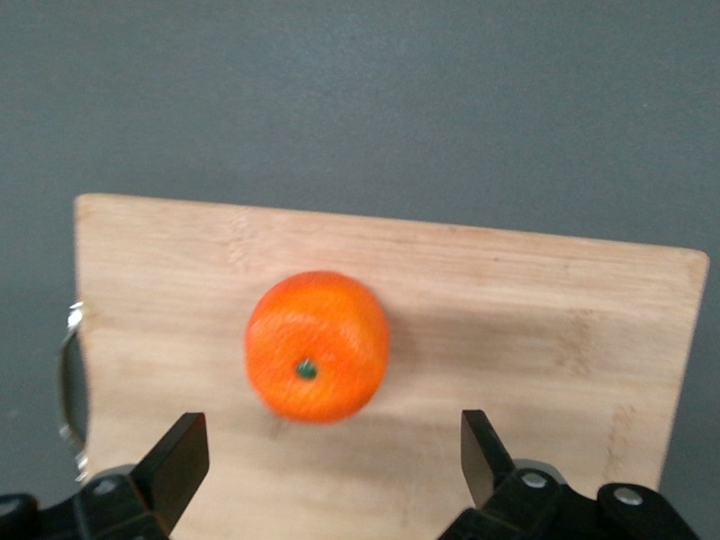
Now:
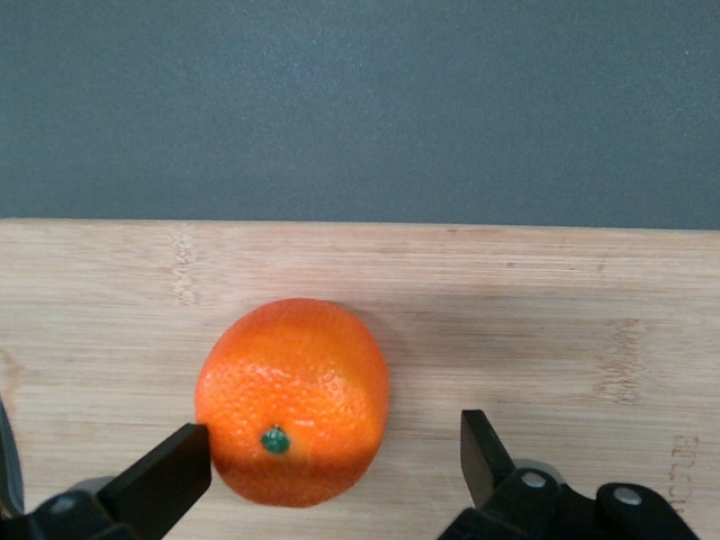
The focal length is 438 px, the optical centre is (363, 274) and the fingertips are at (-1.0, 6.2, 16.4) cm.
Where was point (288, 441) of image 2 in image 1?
[316, 370]
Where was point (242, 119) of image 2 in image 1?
[292, 129]
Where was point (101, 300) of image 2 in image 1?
[169, 264]
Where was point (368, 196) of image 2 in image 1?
[388, 197]
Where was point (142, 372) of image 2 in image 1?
[196, 324]
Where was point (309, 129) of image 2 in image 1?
[345, 141]
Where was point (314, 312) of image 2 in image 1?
[339, 280]
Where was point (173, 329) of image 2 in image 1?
[225, 291]
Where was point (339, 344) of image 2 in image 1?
[355, 302]
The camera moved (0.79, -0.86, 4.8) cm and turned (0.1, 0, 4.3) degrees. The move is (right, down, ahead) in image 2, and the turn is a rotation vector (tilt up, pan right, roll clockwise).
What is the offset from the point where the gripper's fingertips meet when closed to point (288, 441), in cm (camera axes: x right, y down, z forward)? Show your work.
Same point in image 1: (316, 370)
Lens distortion: small
Without the rotation = (316, 370) rotated by (-0.1, 0, -4.3) degrees = (323, 374)
Disparity in y = 374 − 441 = -67 px
Pixels from centre = 374 − 274 = 100 px
Depth = (focal length × move down − pixels from centre × move ahead) ÷ disparity = (438 × (-0.86) − 100 × 4.8) ÷ (-67) = (-376.68 − 480) ÷ (-67) = -856.68 ÷ (-67) = 12.8 cm
Right of the camera = (x − centre x) × depth ÷ focal length = (288 − 363) × 12.8 ÷ 438 = -2.2 cm
Down from the camera = (y − centre y) × depth ÷ focal length = (441 − 274) × 12.8 ÷ 438 = 4.9 cm
From the fingertips = (right, down, depth) − fingertips = (-2.2, 4.9, 12.8) − (-1.0, 6.2, 16.4) = (-1.2, -1.3, -3.6) cm
Between the fingers? maybe
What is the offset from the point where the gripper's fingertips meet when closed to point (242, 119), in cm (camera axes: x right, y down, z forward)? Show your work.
Same point in image 1: (292, 129)
Lens distortion: small
Without the rotation = (292, 129) rotated by (-0.1, 0, -4.3) degrees = (281, 136)
Disparity in x = 281 − 242 = 39 px
Pixels from centre = 281 − 363 = -82 px
Depth = (focal length × move right − pixels from centre × move ahead) ÷ disparity = (438 × 0.79 − (-82) × 4.8) ÷ 39 = (346.02 − (-393.6)) ÷ 39 = 739.62 ÷ 39 = 19.0 cm
Right of the camera = (x − centre x) × depth ÷ focal length = (242 − 363) × 19.0 ÷ 438 = -5.2 cm
Down from the camera = (y − centre y) × depth ÷ focal length = (119 − 274) × 19.0 ÷ 438 = -6.7 cm
From the fingertips = (right, down, depth) − fingertips = (-5.2, -6.7, 19.0) − (-1.0, 6.2, 16.4) = (-4.2, -12.9, 2.6) cm
Between the fingers? no
